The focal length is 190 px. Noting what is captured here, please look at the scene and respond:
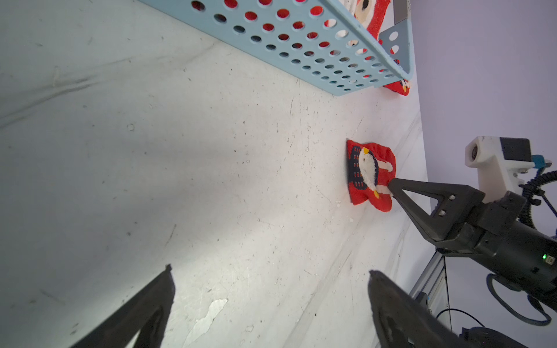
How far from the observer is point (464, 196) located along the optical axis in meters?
0.233

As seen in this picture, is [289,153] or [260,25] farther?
[289,153]

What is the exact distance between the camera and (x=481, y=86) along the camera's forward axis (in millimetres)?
470

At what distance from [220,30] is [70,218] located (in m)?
0.143

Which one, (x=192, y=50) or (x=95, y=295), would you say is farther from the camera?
(x=192, y=50)

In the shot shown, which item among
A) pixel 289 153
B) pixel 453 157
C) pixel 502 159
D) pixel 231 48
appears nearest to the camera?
pixel 231 48

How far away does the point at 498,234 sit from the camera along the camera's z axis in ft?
0.647

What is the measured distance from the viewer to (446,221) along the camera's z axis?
233 millimetres

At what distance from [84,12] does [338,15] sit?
0.147 meters

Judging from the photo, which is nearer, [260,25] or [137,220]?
[137,220]

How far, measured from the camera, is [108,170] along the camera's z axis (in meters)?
0.110

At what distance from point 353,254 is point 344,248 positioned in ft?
0.081

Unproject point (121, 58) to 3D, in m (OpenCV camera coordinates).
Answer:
(-0.091, -0.063, 0.117)

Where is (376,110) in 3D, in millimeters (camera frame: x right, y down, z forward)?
(177, -100, 340)

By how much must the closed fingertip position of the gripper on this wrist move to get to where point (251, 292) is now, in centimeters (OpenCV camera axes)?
(-1.9, 4.3, 6.6)

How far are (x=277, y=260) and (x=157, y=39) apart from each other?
18.5 cm

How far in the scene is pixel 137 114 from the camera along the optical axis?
0.120 meters

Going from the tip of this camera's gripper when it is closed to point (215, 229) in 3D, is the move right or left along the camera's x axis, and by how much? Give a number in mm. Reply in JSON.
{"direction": "left", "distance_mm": 44}

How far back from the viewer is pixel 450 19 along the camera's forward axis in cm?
50.2

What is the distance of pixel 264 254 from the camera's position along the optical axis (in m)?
0.172

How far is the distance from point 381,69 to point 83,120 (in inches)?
9.01

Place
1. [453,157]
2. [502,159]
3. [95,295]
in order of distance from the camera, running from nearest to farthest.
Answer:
[95,295] → [502,159] → [453,157]

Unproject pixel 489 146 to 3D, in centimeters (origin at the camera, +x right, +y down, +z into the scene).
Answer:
(27.2, -3.0, 24.7)

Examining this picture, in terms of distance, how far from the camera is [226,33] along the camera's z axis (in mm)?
148

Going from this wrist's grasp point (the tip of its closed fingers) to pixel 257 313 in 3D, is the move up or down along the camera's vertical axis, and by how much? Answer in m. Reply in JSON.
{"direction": "down", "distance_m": 0.061}

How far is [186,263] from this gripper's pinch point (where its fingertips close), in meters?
0.070

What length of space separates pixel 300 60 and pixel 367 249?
0.258m
